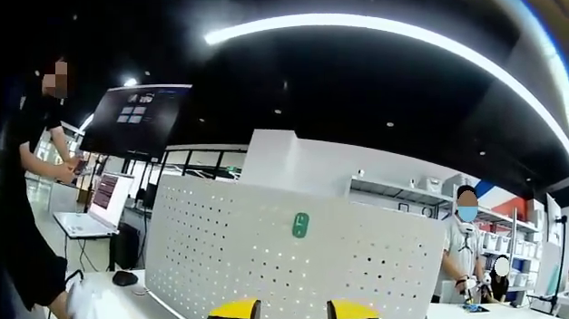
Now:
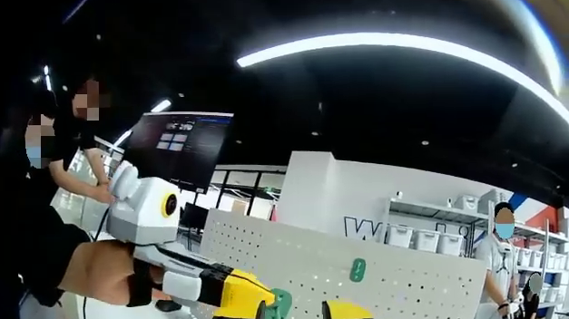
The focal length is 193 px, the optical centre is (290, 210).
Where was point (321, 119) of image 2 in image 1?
[286, 97]
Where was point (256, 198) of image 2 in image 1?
[217, 178]
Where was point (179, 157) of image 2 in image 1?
[137, 129]
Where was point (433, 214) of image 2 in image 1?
[395, 193]
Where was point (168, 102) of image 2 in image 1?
[133, 80]
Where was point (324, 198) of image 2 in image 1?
[285, 176]
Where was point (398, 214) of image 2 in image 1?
[360, 192]
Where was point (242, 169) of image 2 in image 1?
[204, 149]
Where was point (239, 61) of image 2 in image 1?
[207, 37]
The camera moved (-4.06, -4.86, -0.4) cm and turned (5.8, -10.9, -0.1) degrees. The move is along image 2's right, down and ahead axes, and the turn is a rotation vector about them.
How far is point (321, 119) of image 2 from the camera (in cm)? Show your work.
In image 1: (286, 97)
Lens distortion: too large to triangulate
Estimated depth: about 245.0 cm
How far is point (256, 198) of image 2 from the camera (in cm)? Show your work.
In image 1: (217, 178)
Lens distortion: small
With the camera's turn undone = (217, 178) rotated by (-5.8, 10.9, 0.1) degrees = (257, 199)
Parallax in x = 257 - 256 = 1 px, too small to triangulate
Estimated depth: about 426.3 cm
